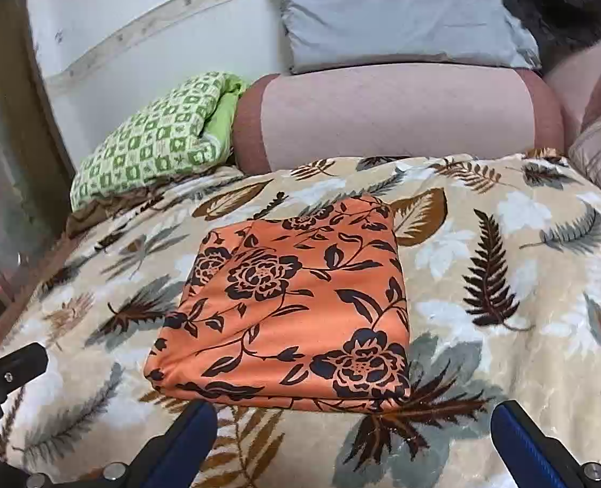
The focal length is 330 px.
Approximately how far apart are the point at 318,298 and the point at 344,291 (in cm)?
2.5

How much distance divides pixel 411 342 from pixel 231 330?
169 mm

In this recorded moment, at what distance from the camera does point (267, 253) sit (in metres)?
0.373

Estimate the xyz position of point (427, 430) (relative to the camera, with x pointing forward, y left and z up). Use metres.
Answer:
(0.210, -0.096, -0.142)

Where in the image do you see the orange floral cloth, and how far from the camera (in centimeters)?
[291, 311], 28.8 centimeters

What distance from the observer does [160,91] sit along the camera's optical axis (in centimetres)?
102.4

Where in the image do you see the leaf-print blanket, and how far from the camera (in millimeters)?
(532,332), 243 millimeters

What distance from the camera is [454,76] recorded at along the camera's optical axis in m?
0.642

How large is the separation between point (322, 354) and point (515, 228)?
12.55 inches

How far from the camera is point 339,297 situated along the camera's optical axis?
0.957 ft

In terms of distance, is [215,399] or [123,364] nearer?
[215,399]

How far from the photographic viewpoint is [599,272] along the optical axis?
0.286 m

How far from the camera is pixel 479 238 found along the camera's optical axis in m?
0.397

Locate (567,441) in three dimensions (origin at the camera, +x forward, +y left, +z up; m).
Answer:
(0.153, -0.200, -0.143)

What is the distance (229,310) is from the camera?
0.314m

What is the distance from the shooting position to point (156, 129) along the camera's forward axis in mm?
736

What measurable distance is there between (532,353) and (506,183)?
363mm

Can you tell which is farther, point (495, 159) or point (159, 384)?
point (495, 159)
